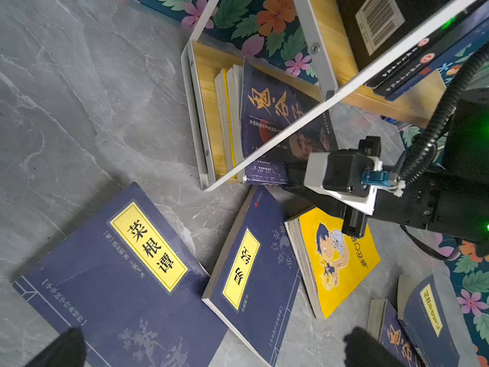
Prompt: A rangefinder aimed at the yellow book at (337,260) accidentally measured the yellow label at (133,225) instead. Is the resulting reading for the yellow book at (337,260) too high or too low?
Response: Too low.

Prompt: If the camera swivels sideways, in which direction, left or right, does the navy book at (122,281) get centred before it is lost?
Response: Left.

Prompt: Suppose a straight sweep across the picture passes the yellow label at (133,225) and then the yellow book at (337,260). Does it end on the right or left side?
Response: Right.

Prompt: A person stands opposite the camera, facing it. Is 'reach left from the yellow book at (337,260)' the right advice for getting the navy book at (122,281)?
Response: No.

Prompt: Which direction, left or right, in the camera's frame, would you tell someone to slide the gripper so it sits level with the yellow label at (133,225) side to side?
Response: Left.

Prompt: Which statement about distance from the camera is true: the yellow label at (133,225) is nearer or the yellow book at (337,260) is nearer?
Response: The yellow label is nearer.

